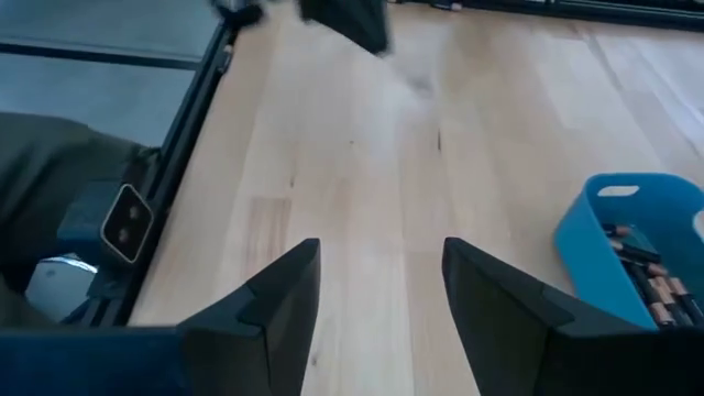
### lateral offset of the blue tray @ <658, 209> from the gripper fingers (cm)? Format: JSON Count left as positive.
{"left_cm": -23.6}

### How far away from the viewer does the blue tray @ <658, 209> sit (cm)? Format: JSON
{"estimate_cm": 28.6}

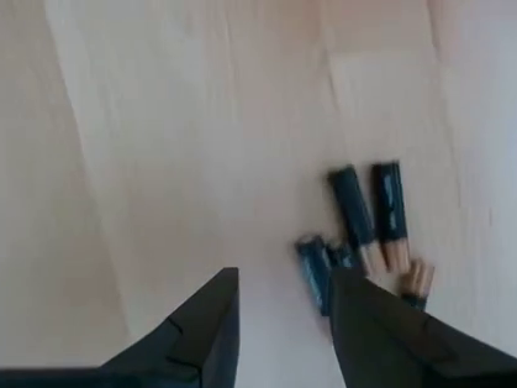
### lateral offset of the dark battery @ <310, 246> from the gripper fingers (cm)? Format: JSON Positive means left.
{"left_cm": -1.5}

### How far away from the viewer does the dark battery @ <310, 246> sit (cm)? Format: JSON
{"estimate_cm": 15.0}

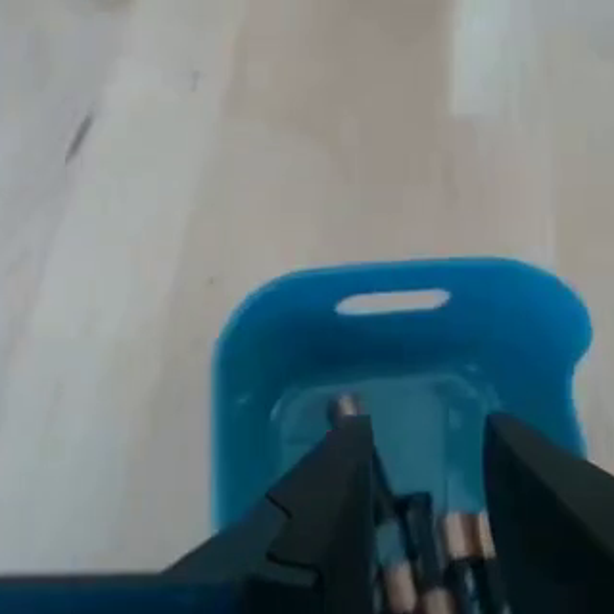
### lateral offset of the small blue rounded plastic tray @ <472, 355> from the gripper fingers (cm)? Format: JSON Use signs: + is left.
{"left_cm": -2.5}

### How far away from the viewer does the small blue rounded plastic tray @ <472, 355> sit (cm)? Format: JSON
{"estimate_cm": 21.5}

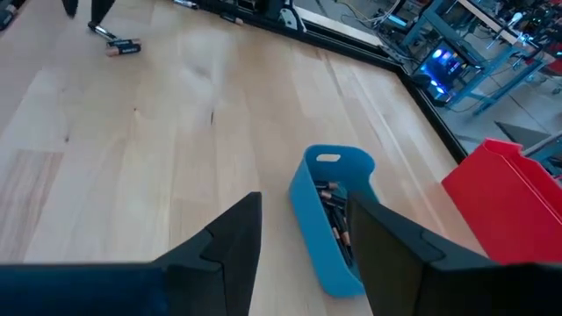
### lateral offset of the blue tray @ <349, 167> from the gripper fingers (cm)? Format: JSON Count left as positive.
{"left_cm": -7.3}

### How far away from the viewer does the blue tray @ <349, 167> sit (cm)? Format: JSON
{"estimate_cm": 34.8}

